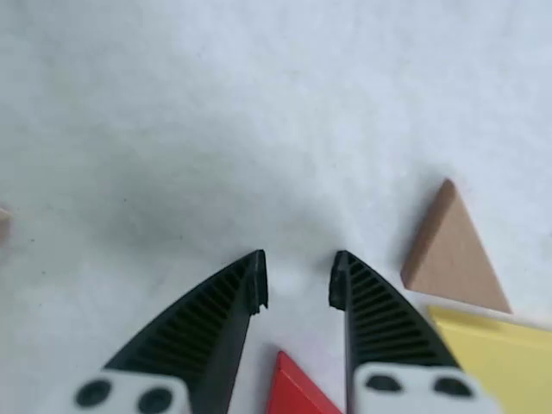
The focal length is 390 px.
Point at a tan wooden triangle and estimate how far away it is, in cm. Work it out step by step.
Pixel: (453, 250)
Opposite edges: (402, 280), (482, 244)
Span in pixels = √((482 - 402)² + (280 - 244)²) = 88 px
Actual span ≈ 2.4 cm
Depth = focal length · actual span / span in pixels = 390 · 2.4 / 88 = 10.6 cm
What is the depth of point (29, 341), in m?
0.146
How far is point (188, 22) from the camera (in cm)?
9.4
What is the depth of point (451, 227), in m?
0.105
